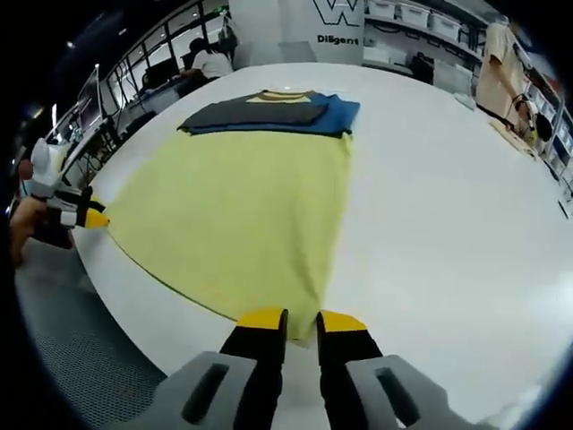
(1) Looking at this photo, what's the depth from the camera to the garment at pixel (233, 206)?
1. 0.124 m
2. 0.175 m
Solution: 2
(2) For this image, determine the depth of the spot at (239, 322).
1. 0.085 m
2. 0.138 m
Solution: 1
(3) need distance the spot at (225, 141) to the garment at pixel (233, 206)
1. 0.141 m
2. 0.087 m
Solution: 1
